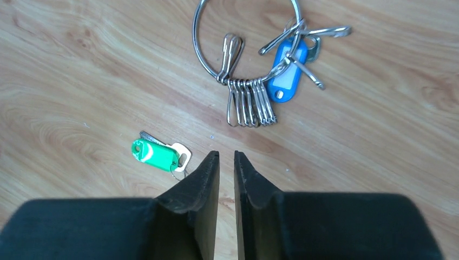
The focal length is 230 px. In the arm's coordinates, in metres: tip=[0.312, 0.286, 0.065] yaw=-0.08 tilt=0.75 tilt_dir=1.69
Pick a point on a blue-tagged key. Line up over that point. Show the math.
Blue-tagged key: at (282, 85)
Spot straight below the gripper: (232, 141)
Offset right in the picture ≈ 0.041 m
Offset up in the picture ≈ 0.045 m
Picture right, in the arm's axes = (cos(yaw), sin(yaw)) = (cos(-0.08), sin(-0.08)) = (0.997, -0.080)
Picture up, in the arm's axes = (-sin(yaw), cos(yaw)) = (0.080, 0.997)
Move = offset right × picture right + offset up × picture up = 0.041 × (0.997, -0.080) + 0.045 × (0.080, 0.997) = (0.044, 0.042) m
Target = tip + move = (0.312, 0.286) + (0.044, 0.042) = (0.356, 0.328) m
Distance to move = √(0.044² + 0.042²) = 0.061 m
Lined up before moving (within 0.02 m)? 0.061 ≥ 0.02, so no
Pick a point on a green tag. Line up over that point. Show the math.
Green tag: at (158, 155)
Spot straight below the gripper: (232, 141)
Offset right in the picture ≈ -0.066 m
Offset up in the picture ≈ -0.014 m
Picture right, in the arm's axes = (cos(yaw), sin(yaw)) = (cos(-0.08), sin(-0.08)) = (0.997, -0.080)
Picture up, in the arm's axes = (-sin(yaw), cos(yaw)) = (0.080, 0.997)
Move = offset right × picture right + offset up × picture up = -0.066 × (0.997, -0.080) + (-0.014) × (0.080, 0.997) = (-0.067, -0.009) m
Target = tip + move = (0.312, 0.286) + (-0.067, -0.009) = (0.245, 0.277) m
Distance to move = √((-0.067)² + (-0.009)²) = 0.068 m
Lined up before moving (within 0.02 m)? 0.068 ≥ 0.02, so no
